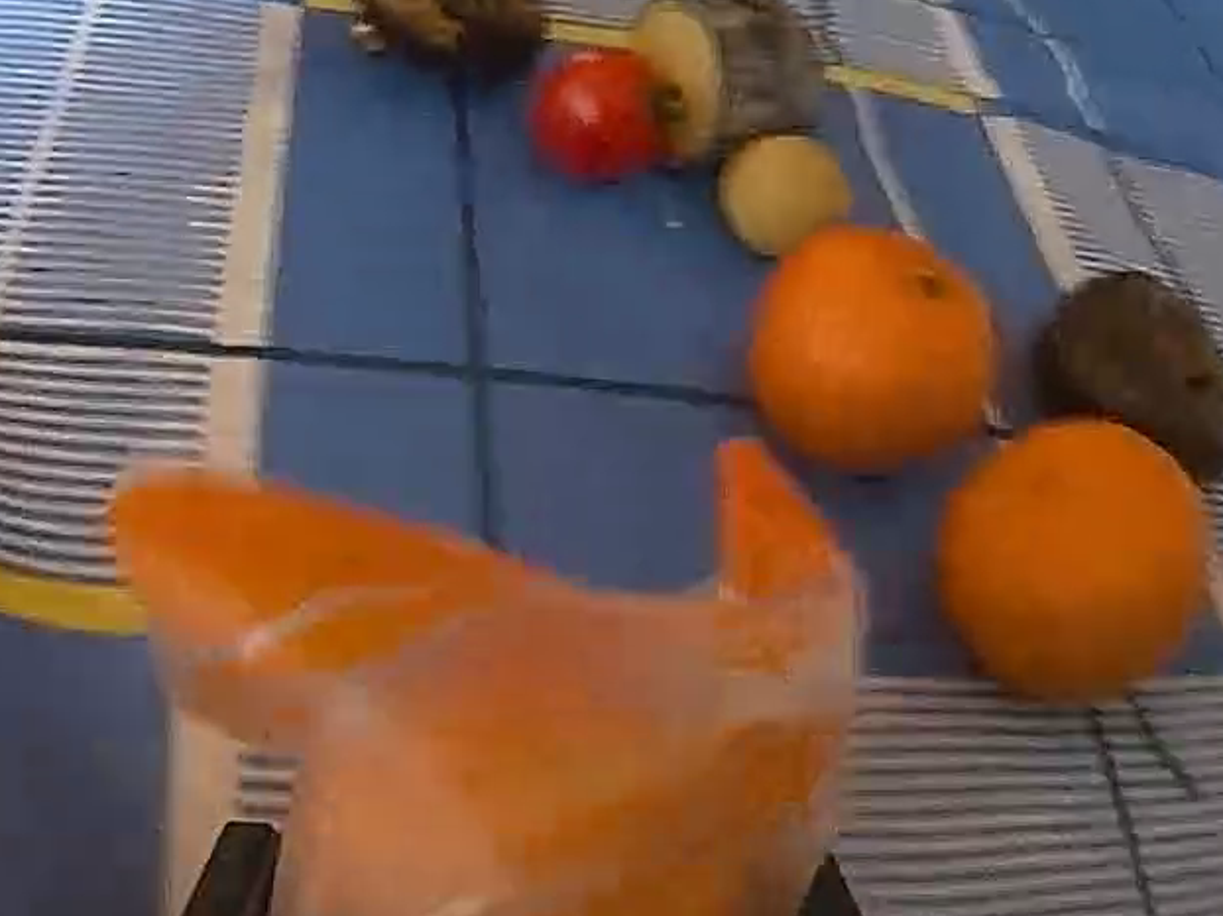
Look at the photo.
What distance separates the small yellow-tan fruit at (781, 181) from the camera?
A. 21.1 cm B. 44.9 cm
A
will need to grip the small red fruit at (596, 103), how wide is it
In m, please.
0.024 m
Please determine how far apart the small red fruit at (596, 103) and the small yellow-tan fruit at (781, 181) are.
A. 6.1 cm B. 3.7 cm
B
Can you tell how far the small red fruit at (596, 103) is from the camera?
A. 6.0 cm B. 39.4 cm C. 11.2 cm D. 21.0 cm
D
